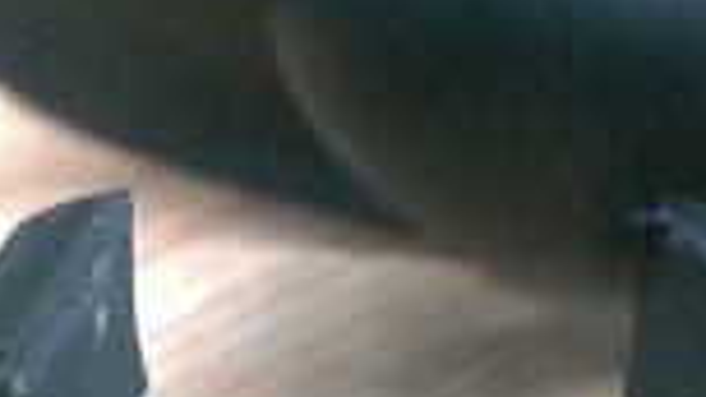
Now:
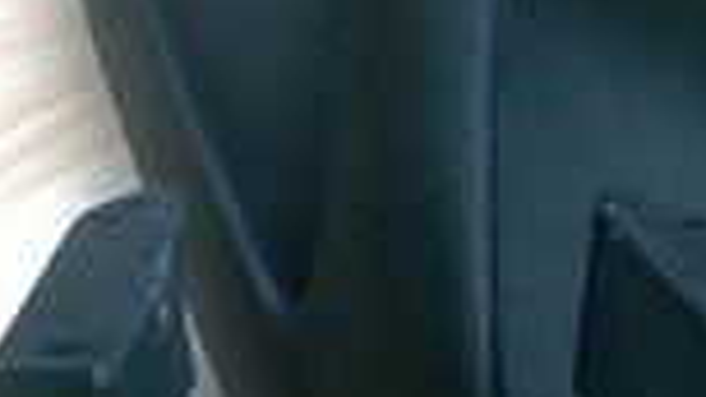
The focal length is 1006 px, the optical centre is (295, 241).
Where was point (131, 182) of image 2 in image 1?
hidden
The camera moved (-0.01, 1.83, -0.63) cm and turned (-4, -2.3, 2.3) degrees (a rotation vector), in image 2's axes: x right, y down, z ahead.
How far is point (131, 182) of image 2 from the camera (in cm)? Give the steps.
Match in image 1: hidden, so can't triangulate
Depth ≈ 17.7 cm
